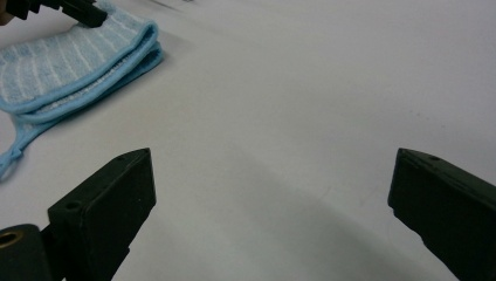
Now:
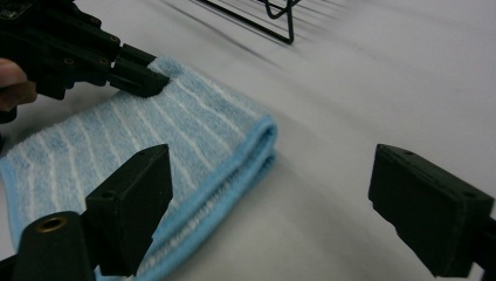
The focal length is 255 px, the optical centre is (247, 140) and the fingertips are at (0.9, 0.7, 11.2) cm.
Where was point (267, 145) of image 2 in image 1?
[150, 39]
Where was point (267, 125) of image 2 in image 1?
[148, 25]
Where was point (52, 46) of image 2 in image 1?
out of view
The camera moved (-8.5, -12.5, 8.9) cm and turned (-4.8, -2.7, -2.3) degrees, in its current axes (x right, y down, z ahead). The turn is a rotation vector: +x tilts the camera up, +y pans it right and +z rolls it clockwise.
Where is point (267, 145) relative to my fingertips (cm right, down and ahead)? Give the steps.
In image 1: (150, 39)
Lens distortion: small
Corrected for the turn = (150, 39) rotated by (4.8, 2.7, 2.3) degrees = (165, 12)
Disparity in y = 12 - 145 = -133 px
Pixels from centre = 12 - 140 = -128 px
Depth = (focal length * move down - pixels from centre * move ahead) / disparity = (255 * (-12.5) - (-128) * 8.9) / (-133) = (-3187.5 - (-1139.2)) / (-133) = -2048.3 / (-133) = 15.4 cm
Right of the camera = (x - centre x) * depth / focal length = (267 - 247) * 15.4 / 255 = 1.2 cm
Down from the camera = (y - centre y) * depth / focal length = (145 - 140) * 15.4 / 255 = 0.3 cm
Offset = (right, down, depth) - fingertips = (1.2, 0.3, 15.4) - (0.9, 0.7, 11.2) = (0.3, -0.4, 4.2) cm
Is that point where the fingertips would close? no
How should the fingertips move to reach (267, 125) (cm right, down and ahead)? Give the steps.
In image 1: (148, 25)
Lens distortion: small
Corrected for the turn = (148, 25) rotated by (4.8, 2.7, 2.3) degrees = (163, -3)
Disparity in y = -3 - 125 = -128 px
Pixels from centre = -3 - 140 = -143 px
Depth = (focal length * move down - pixels from centre * move ahead) / disparity = (255 * (-12.5) - (-143) * 8.9) / (-128) = (-3187.5 - (-1272.7)) / (-128) = -1914.8 / (-128) = 15.0 cm
Right of the camera = (x - centre x) * depth / focal length = (267 - 247) * 15.0 / 255 = 1.2 cm
Down from the camera = (y - centre y) * depth / focal length = (125 - 140) * 15.0 / 255 = -0.9 cm
Offset = (right, down, depth) - fingertips = (1.2, -0.9, 15.0) - (0.9, 0.7, 11.2) = (0.3, -1.6, 3.8) cm
Is that point where the fingertips would close? no
